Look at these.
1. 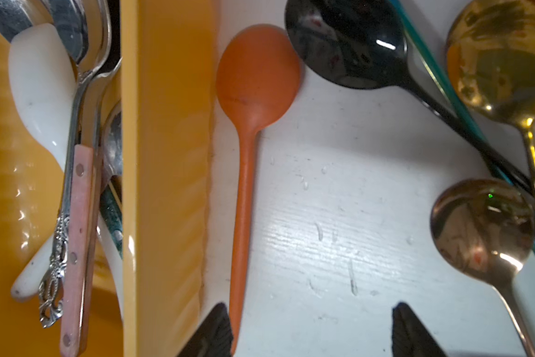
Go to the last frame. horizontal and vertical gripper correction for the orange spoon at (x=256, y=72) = left: 2 centimetres; up: 5 centimetres
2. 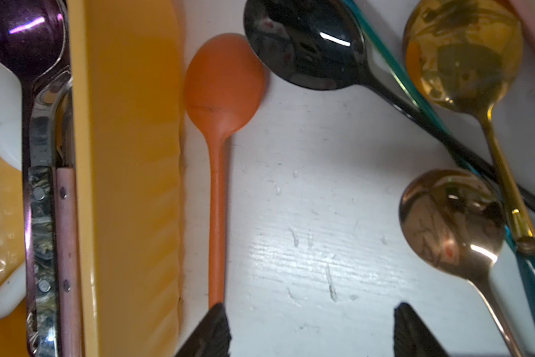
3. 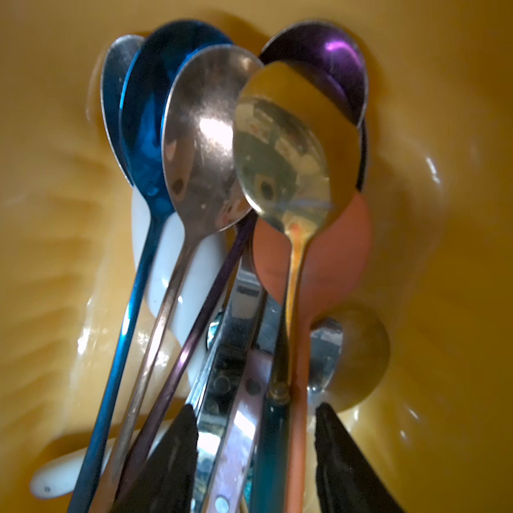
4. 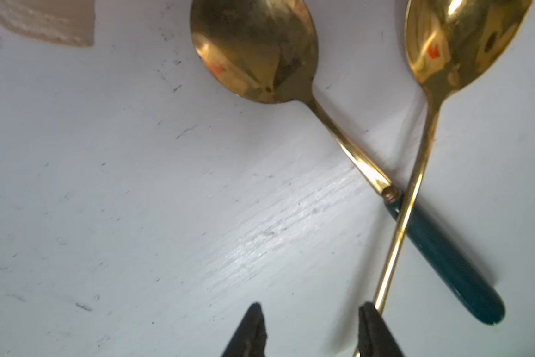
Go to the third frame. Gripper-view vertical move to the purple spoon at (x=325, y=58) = up
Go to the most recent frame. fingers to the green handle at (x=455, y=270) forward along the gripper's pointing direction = 4 centimetres
